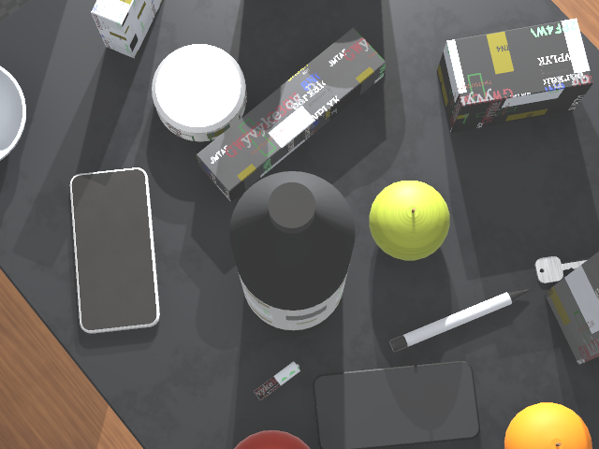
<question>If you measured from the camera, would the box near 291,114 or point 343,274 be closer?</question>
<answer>Point 343,274 is closer to the camera.</answer>
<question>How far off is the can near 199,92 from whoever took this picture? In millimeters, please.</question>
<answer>That's 1025 mm.</answer>
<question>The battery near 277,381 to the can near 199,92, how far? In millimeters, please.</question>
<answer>Just about 268 mm.</answer>
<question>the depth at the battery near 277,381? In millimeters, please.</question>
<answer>I'd estimate 993 mm.</answer>
